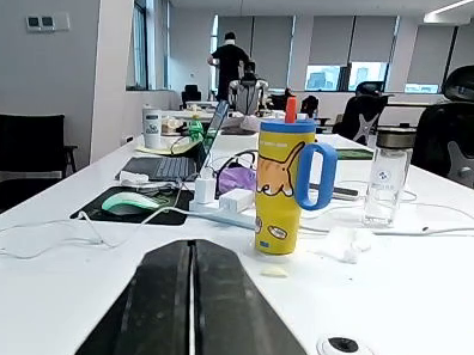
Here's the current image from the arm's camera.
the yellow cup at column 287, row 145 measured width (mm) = 113
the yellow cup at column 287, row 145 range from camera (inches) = 20.9
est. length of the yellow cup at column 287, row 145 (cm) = 20.7
